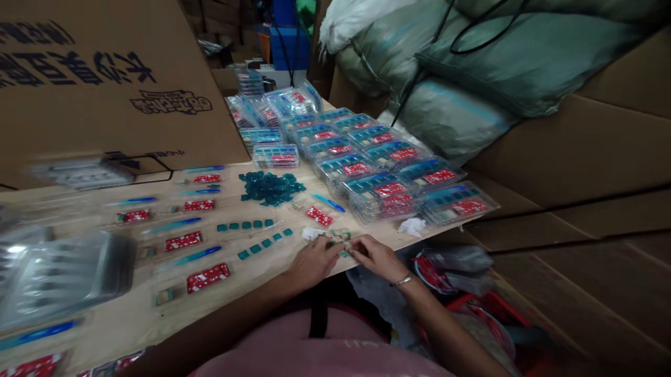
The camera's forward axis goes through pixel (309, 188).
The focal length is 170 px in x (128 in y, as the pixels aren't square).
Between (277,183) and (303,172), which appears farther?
(303,172)

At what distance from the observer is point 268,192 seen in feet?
1.564

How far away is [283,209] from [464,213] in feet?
1.440

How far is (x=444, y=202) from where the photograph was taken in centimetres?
39.6

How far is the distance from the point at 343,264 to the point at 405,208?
9.13 inches

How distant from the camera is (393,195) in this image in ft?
1.280

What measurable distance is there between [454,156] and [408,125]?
0.277 metres

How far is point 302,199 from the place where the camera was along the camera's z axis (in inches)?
18.66

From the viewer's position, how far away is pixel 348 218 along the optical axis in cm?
45.1

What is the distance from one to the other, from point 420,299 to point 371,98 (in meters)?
1.244

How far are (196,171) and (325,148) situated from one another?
420mm

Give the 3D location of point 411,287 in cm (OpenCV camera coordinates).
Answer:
(17.7, 22.8, 28.9)

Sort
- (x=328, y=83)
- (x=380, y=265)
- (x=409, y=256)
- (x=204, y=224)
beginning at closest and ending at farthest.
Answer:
1. (x=380, y=265)
2. (x=204, y=224)
3. (x=409, y=256)
4. (x=328, y=83)

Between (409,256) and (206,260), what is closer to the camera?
(206,260)

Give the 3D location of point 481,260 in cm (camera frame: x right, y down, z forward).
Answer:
(86.1, 47.3, 83.1)

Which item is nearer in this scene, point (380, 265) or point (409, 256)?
point (380, 265)

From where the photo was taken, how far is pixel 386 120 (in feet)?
2.831

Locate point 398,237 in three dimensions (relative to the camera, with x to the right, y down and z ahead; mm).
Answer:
(228, 164, 426)

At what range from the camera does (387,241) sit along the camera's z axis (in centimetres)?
41.8

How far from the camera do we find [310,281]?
0.300 metres

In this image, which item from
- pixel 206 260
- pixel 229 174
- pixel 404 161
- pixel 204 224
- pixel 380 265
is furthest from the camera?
pixel 229 174

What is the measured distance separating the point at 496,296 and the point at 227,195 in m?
1.509

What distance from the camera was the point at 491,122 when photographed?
548mm
